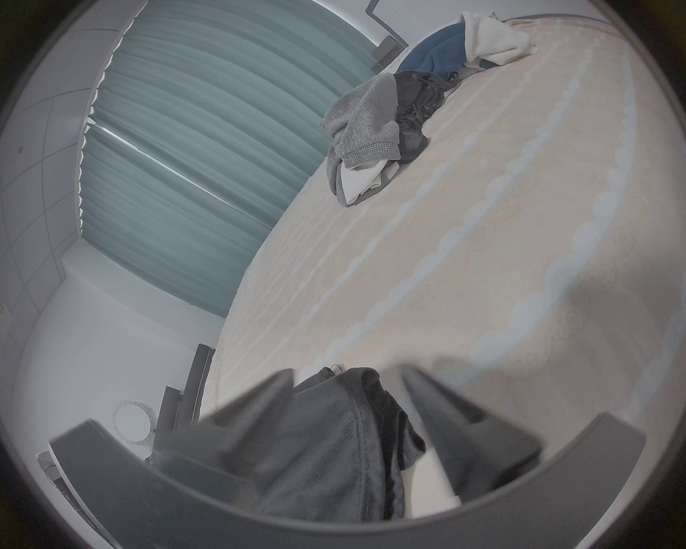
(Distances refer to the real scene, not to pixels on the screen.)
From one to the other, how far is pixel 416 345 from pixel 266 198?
1655mm

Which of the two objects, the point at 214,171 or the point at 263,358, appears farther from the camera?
the point at 214,171

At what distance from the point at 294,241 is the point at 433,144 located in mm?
414

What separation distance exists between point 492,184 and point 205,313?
295.9cm

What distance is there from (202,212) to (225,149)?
2.034 feet

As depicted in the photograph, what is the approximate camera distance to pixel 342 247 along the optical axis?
26.5cm

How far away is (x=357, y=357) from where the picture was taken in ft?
0.49

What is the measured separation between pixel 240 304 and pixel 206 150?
129.2cm

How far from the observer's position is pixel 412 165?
0.724 feet

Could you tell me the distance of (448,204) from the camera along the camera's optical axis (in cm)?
14.5

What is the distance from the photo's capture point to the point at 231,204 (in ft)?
4.66

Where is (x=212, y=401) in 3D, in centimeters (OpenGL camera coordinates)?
(-49.0, -47.5, -52.0)

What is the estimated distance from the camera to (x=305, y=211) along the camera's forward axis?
61.5 cm

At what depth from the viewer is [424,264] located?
14.1cm

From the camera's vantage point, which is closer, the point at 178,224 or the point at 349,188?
the point at 349,188

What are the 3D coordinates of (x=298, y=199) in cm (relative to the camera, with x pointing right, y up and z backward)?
(-24.7, 41.8, -98.4)

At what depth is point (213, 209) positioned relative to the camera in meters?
1.41

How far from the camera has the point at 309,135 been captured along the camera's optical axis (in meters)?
1.18

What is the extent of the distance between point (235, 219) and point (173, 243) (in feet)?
2.68

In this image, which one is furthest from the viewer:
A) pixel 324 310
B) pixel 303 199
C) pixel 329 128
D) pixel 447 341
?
pixel 303 199

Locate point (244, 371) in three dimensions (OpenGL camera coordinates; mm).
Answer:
(-222, -220, -362)

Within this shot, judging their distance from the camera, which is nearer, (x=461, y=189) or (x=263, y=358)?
(x=461, y=189)

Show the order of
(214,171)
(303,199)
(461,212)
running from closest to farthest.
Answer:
(461,212) → (303,199) → (214,171)
